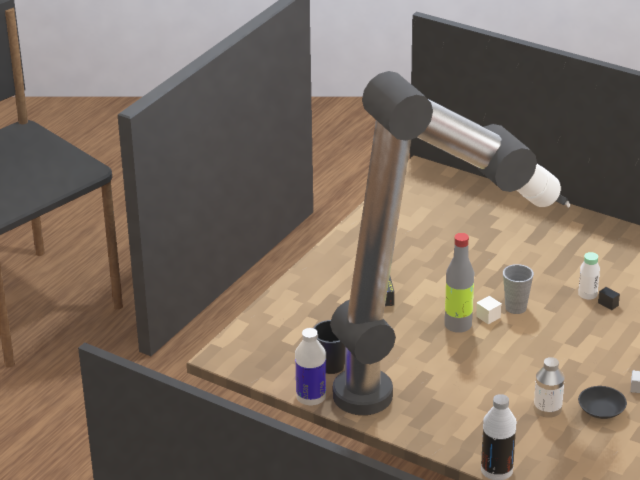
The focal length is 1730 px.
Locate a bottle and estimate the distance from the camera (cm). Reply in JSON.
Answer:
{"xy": [549, 389], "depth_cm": 347.8}

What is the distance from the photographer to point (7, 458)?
447.1 centimetres

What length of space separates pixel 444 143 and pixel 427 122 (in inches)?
2.54

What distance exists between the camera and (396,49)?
5890 mm

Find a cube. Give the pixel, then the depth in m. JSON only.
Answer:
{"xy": [488, 310], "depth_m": 3.758}

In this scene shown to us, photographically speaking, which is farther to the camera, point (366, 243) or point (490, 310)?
point (490, 310)

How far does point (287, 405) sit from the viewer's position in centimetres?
357.3

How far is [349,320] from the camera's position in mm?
3448

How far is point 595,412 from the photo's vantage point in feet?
11.561

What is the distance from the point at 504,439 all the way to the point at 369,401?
0.330m

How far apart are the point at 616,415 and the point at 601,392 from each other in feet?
0.273

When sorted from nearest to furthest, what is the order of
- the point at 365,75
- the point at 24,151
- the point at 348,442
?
1. the point at 348,442
2. the point at 24,151
3. the point at 365,75

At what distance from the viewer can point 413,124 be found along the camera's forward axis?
10.495 ft

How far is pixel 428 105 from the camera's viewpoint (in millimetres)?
3193

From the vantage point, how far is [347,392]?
353.8 centimetres

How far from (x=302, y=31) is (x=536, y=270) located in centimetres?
136.3

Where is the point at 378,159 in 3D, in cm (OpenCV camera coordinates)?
(11.0, -15.1, 325.2)

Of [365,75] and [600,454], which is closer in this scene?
[600,454]

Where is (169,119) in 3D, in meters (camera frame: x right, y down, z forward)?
(-0.394, -0.315, 4.531)
